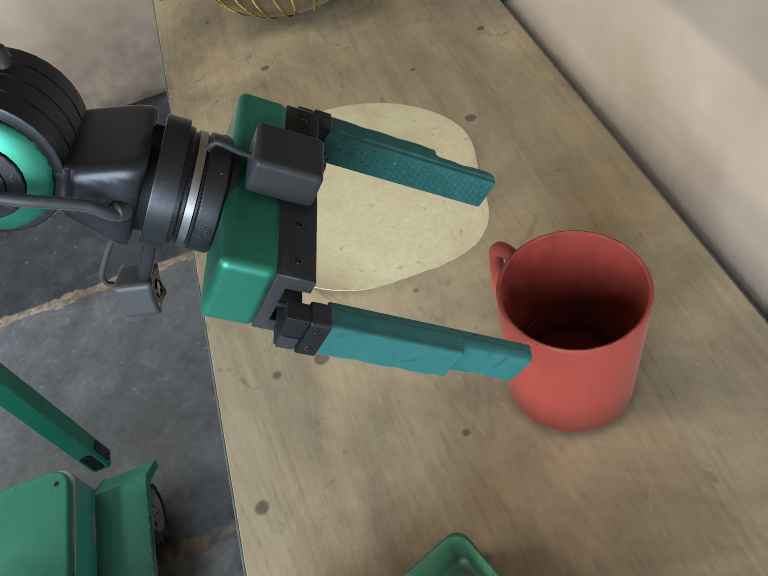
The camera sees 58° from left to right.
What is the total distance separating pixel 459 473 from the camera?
51.6cm

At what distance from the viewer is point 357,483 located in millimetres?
527

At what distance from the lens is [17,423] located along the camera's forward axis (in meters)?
1.415

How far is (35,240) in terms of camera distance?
175.0 centimetres

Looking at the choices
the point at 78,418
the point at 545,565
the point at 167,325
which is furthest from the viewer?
the point at 167,325

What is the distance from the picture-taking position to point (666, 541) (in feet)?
1.512

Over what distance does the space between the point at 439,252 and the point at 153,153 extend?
13.93 inches

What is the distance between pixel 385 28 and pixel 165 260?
3.056 feet

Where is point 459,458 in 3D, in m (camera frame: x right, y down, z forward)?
(0.057, 0.129, 0.523)

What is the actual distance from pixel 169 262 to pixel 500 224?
1.135m

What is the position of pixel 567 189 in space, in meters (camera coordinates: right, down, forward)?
(0.177, -0.095, 0.665)

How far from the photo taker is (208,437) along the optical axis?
1.309m

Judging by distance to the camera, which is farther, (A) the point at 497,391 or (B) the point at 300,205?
(A) the point at 497,391

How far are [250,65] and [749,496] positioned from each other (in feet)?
2.430

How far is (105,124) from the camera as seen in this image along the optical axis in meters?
0.346

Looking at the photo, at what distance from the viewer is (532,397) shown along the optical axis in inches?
19.51

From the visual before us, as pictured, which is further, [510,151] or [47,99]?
[510,151]

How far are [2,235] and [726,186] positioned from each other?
177.0cm

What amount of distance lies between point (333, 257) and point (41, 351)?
1120 millimetres

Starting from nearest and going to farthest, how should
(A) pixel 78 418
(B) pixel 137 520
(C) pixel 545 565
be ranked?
(C) pixel 545 565
(B) pixel 137 520
(A) pixel 78 418

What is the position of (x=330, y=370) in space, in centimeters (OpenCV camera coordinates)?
(-4.6, 7.1, 59.3)

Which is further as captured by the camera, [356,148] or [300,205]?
[356,148]

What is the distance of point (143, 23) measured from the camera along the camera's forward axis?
1879mm
